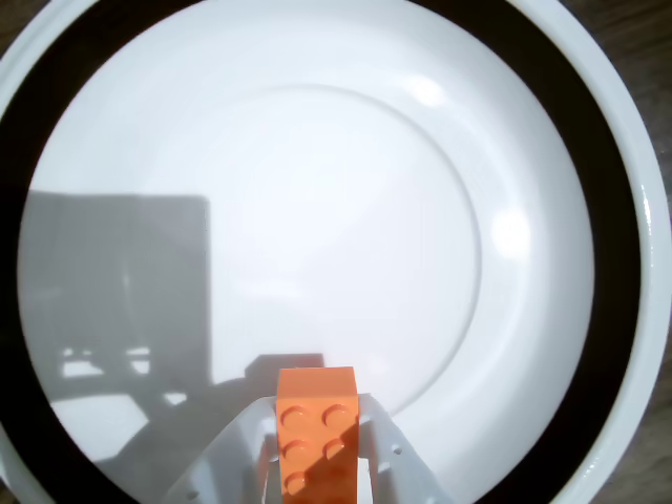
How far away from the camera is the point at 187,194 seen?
123 millimetres

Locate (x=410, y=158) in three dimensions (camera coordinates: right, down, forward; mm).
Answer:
(34, -39, 121)

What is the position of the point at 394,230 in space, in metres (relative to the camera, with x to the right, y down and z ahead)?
(0.029, -0.015, 0.120)

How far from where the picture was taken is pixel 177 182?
0.12 m

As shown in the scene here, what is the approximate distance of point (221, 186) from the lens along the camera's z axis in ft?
0.40

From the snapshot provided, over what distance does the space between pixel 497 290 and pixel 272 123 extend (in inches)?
3.60

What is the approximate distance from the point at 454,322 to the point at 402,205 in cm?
4.2

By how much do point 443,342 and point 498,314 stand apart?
0.02 meters

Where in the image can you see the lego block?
[314, 425]

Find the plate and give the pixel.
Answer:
(621,242)

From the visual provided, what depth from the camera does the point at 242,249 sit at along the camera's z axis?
12.2 centimetres

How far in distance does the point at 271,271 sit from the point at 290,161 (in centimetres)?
3.8

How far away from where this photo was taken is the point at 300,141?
0.403 feet

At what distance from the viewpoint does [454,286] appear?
11.8 cm

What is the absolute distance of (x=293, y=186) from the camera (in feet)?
0.40

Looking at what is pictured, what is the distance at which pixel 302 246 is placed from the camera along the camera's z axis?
0.12 metres
